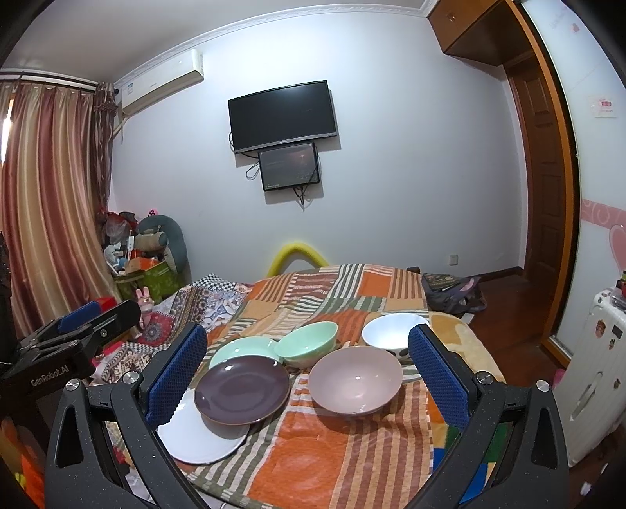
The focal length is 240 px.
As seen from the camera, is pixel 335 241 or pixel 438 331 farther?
pixel 335 241

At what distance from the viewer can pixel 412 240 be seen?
1.671 meters

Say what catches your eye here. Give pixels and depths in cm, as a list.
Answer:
- pink bowl (357, 380): 39.2 cm

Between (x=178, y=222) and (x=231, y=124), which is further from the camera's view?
(x=178, y=222)

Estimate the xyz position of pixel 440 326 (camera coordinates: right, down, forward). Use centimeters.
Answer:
(31.1, 15.4, 48.4)

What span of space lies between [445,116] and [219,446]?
2.125m

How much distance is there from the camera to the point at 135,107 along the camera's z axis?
1.437m

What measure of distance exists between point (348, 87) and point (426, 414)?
1822 mm

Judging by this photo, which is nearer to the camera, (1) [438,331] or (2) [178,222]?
(1) [438,331]

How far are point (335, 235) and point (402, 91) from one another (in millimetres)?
1215

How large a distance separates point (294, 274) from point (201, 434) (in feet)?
2.551

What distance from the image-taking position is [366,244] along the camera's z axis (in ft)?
5.595

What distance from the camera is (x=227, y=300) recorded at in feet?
3.401

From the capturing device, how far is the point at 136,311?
0.134 meters

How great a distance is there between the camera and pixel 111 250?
4.889 feet

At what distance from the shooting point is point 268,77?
1.385 meters

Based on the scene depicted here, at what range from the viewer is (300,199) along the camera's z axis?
5.389 feet

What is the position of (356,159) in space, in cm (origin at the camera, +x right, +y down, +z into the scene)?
(34.4, -68.9, 153.2)
